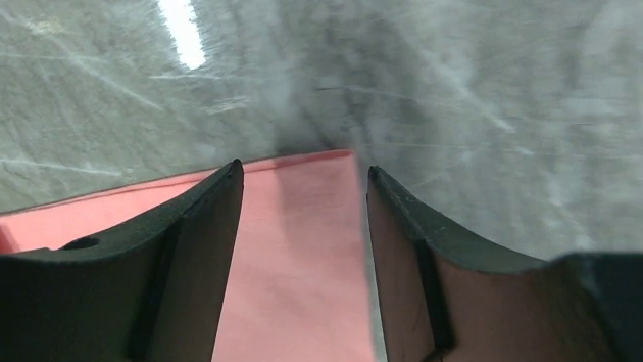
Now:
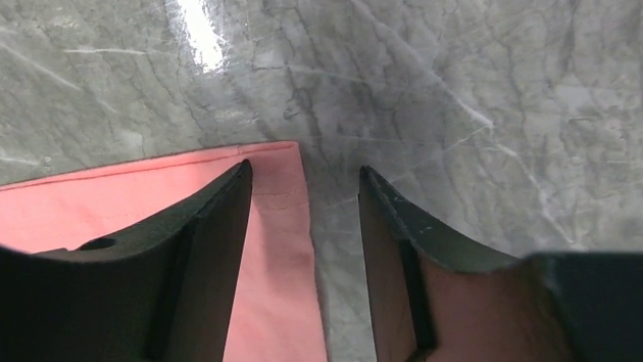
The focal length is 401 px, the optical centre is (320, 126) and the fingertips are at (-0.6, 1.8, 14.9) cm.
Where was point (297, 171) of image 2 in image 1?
[351, 174]
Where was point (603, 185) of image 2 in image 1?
[602, 177]
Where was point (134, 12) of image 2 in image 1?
[215, 44]
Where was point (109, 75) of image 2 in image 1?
[190, 96]
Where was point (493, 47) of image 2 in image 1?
[514, 68]
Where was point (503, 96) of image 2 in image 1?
[522, 107]
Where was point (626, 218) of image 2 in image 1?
[618, 202]
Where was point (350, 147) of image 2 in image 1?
[396, 152]
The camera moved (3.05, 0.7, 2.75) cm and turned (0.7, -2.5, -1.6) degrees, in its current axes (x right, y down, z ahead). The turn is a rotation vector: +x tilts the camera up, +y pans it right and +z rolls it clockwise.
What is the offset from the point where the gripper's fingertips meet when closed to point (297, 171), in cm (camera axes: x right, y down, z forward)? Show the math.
Match in image 1: (351, 174)
Lens distortion: small
Without the rotation = (351, 174) rotated by (-0.7, 2.5, 1.6) degrees = (367, 180)
Shift in x = 367 - 297 = 70 px
Pixels from centre = 367 - 320 = 47 px
Depth = (focal length × move right - pixels from centre × move ahead) / shift = (401 × 3.05 - 47 × 2.75) / 70 = (1223.05 - 129.25) / 70 = 1093.8 / 70 = 15.6 cm
Right of the camera = (x - centre x) × depth / focal length = (297 - 320) × 15.6 / 401 = -0.9 cm
Down from the camera = (y - centre y) × depth / focal length = (171 - 126) × 15.6 / 401 = 1.8 cm
Offset = (right, down, depth) - fingertips = (-0.9, 1.8, 15.6) - (-0.6, 1.8, 14.9) = (-0.3, 0.0, 0.7) cm
Between the fingers? yes
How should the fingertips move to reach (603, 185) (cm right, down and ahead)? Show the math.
Match in image 1: (602, 177)
Lens distortion: small
Without the rotation = (602, 177) rotated by (-0.7, 2.5, 1.6) degrees = (628, 192)
Shift in x = 628 - 603 = 25 px
Pixels from centre = 628 - 320 = 308 px
Depth = (focal length × move right - pixels from centre × move ahead) / shift = (401 × 3.05 - 308 × 2.75) / 25 = (1223.05 - 847) / 25 = 376.05 / 25 = 15.0 cm
Right of the camera ≈ 10.8 cm
Down from the camera ≈ 2.2 cm
Offset = (right, down, depth) - fingertips = (10.8, 2.2, 15.0) - (-0.6, 1.8, 14.9) = (11.4, 0.4, 0.1) cm
Between the fingers? no
